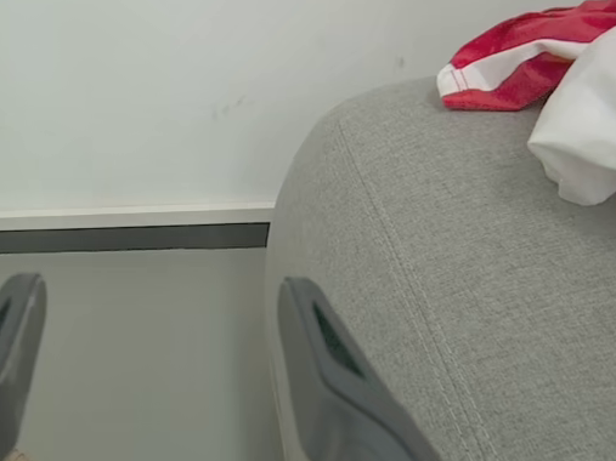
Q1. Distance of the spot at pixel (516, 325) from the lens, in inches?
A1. 10.1 in

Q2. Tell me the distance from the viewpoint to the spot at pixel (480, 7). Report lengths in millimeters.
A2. 684 mm

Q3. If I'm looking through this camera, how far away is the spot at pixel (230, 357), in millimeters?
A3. 666 mm

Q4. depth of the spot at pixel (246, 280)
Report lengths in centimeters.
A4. 76.9 cm

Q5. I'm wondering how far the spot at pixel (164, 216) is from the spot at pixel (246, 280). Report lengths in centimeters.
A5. 13.7 cm

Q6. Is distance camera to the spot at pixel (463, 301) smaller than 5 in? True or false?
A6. False

